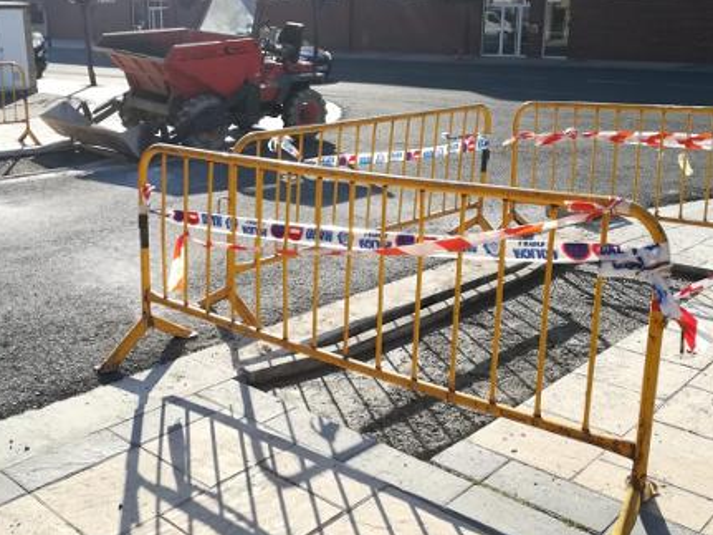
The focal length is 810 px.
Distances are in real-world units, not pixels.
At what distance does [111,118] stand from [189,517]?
12.1m

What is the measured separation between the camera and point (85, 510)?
3236 mm

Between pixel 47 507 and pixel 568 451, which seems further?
pixel 568 451

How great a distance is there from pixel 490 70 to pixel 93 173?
65.8 ft

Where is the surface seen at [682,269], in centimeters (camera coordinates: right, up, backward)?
(252, -1, -645)

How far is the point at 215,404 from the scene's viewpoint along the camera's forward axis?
163 inches

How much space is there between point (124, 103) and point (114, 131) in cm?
135

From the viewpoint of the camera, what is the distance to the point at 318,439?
12.6 ft

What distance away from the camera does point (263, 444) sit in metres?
3.79

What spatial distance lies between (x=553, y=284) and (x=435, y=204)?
7.59 feet

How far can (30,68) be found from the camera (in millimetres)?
19003

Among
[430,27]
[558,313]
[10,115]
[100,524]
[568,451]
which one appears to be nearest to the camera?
[100,524]

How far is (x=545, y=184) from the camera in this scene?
9.69 metres

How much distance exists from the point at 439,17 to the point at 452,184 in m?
34.2

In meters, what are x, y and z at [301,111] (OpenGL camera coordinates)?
(-0.85, 2.42, -12.46)

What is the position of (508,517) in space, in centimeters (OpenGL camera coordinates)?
(60, -99, -331)

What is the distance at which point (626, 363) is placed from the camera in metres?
4.81

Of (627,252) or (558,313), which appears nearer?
(627,252)

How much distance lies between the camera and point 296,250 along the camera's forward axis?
13.7ft

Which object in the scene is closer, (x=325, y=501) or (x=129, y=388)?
(x=325, y=501)

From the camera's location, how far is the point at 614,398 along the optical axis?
441cm

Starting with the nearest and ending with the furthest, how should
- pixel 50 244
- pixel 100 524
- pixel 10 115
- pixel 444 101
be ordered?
pixel 100 524 → pixel 50 244 → pixel 10 115 → pixel 444 101

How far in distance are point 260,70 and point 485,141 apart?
5.39 m
